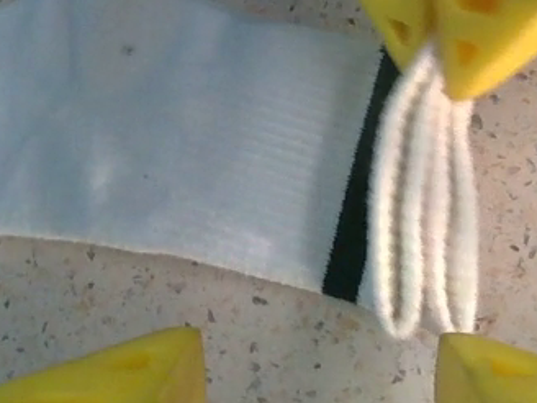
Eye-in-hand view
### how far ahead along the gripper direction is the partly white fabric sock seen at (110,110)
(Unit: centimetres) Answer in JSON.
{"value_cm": 11.4}

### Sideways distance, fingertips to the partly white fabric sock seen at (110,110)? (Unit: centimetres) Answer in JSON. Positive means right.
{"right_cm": -6.6}

